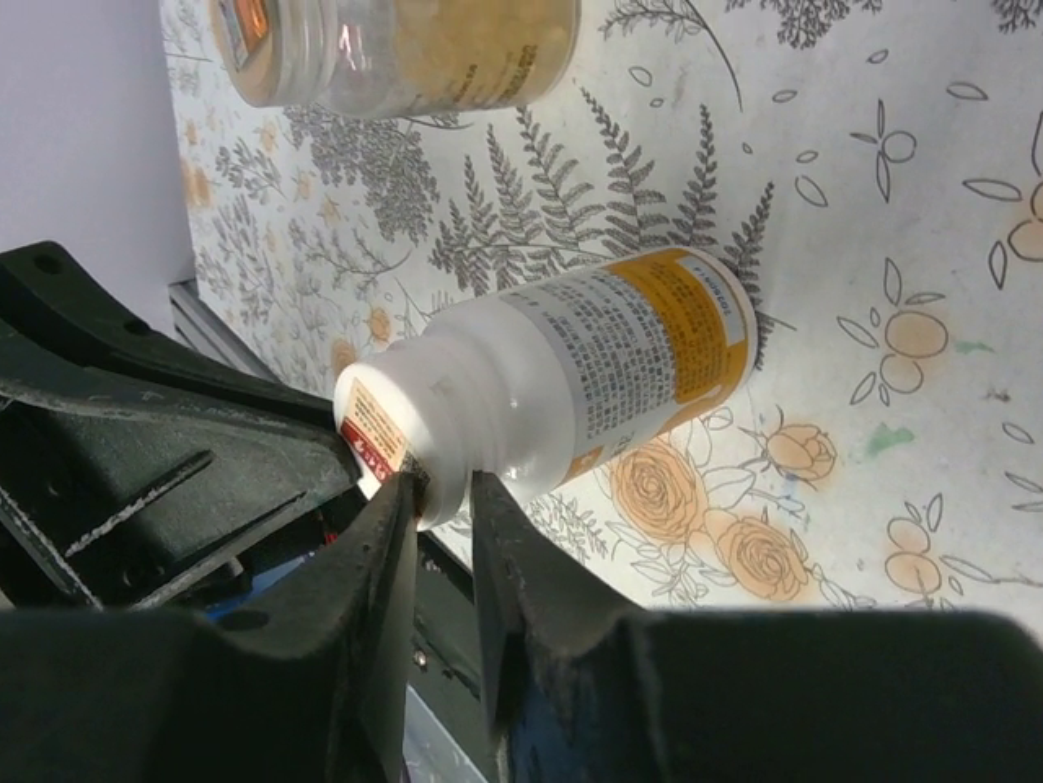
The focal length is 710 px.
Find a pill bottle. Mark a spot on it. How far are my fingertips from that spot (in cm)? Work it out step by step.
Where the fingertips would meet: pixel (444, 486), depth ≈ 14.9 cm
Pill bottle: pixel (572, 362), depth ≈ 15.4 cm
Ahead = object depth − fingertip depth = 15.4 − 14.9 = 0.5 cm
Right of the fingertips ≈ 2.8 cm
Down from the fingertips ≈ -2.6 cm
Total distance = √(ahead² + right² + down²) = √(0.5² + 2.8² + (-2.6)²) = 3.9 cm
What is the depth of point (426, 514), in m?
0.15
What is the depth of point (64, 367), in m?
0.17
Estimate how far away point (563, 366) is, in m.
0.15
